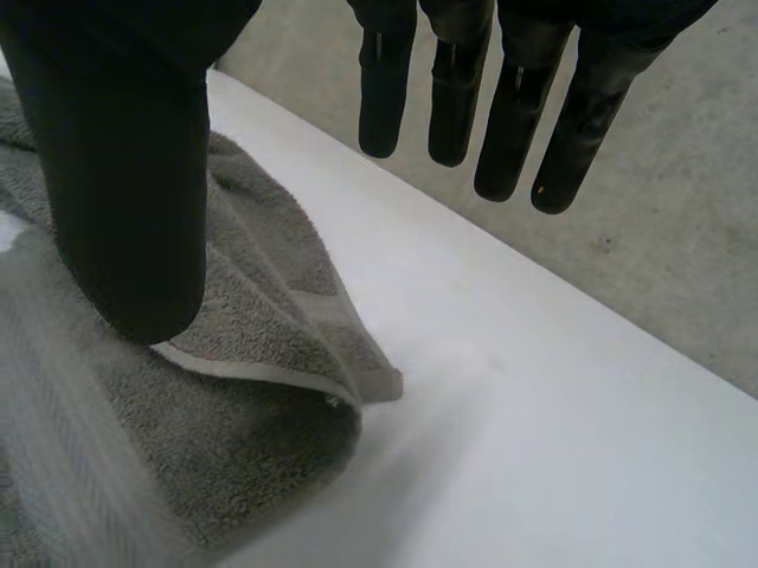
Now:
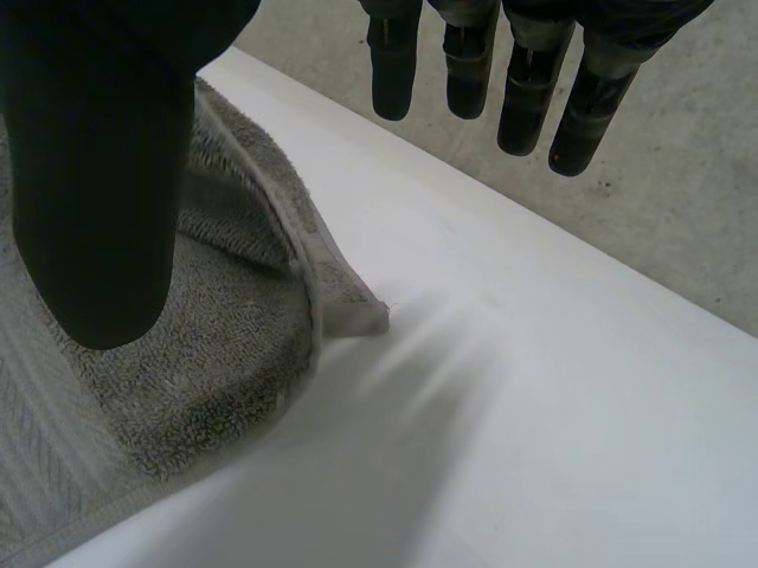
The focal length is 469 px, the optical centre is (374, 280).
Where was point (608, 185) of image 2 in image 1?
[608, 241]
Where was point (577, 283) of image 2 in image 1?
[577, 337]
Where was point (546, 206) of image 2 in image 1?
[549, 258]
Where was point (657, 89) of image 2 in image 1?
[656, 155]
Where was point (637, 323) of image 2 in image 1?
[634, 379]
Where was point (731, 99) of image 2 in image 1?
[724, 169]
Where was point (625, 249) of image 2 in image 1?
[624, 302]
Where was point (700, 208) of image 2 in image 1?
[695, 268]
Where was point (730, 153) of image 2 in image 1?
[723, 218]
